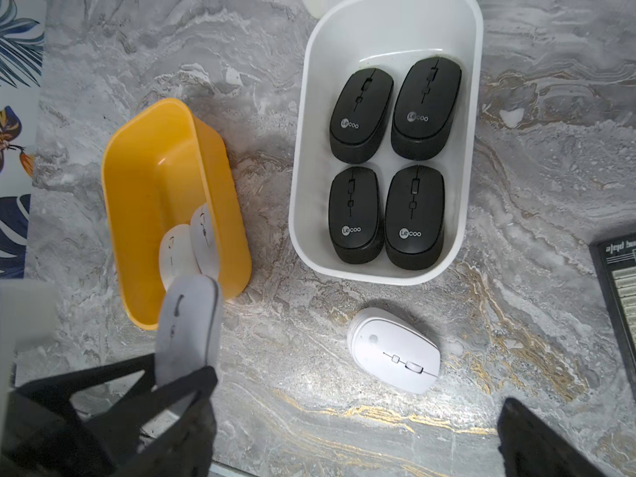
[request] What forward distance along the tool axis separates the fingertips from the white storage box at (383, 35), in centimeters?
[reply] 30.4 centimeters
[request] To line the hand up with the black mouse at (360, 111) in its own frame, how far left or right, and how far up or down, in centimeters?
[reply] 0.3 centimeters left / 7.6 centimeters up
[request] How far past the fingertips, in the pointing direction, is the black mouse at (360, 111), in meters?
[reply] 0.265 meters
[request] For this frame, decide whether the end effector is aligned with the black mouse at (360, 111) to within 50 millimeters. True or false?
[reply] False
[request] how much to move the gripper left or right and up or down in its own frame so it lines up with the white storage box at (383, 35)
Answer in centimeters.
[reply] 2.1 centimeters right / 14.3 centimeters up
